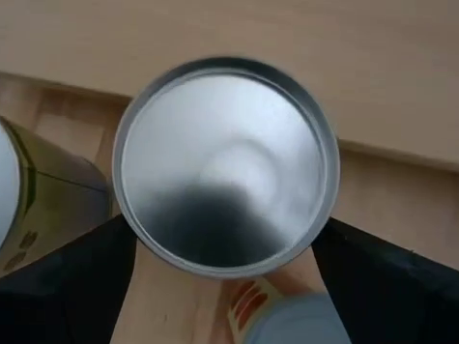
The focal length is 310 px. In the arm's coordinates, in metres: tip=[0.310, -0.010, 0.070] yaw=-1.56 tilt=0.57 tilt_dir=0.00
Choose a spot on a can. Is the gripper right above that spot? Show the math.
Can: at (226, 179)
Spot straight below the gripper: (231, 231)
Offset right in the image ≈ -0.004 m
Offset up in the image ≈ 0.013 m
Image right, in the arm's axes = (cos(yaw), sin(yaw)) = (cos(-1.56), sin(-1.56)) = (0.011, -1.000)
Image up, in the arm's axes = (-sin(yaw), cos(yaw)) = (1.000, 0.011)
Move = offset right × image right + offset up × image up = -0.004 × (0.011, -1.000) + 0.013 × (1.000, 0.011) = (0.013, 0.004) m
Target = tip + move = (0.310, -0.010) + (0.013, 0.004) = (0.323, -0.006) m
Length of the move = √(0.013² + 0.004²) = 0.014 m
Lined up (within 0.02 m)? 0.014 < 0.02, so yes
